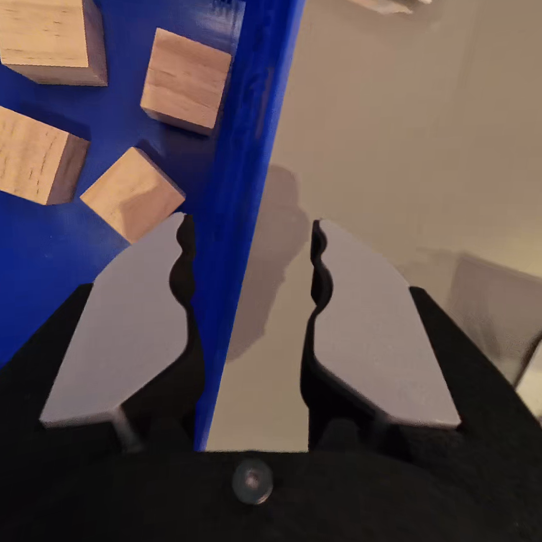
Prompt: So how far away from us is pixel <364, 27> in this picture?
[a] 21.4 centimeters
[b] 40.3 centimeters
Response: a

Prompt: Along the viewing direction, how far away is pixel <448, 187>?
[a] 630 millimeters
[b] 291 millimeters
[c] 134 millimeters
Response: b

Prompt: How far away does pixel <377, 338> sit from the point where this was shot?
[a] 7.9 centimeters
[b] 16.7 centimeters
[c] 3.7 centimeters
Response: a

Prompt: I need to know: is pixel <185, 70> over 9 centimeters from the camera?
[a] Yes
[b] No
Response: a

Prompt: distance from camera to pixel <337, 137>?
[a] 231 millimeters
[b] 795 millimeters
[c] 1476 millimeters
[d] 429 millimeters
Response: a

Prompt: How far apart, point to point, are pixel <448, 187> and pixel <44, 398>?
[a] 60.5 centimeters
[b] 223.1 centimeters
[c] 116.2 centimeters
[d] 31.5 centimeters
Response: d

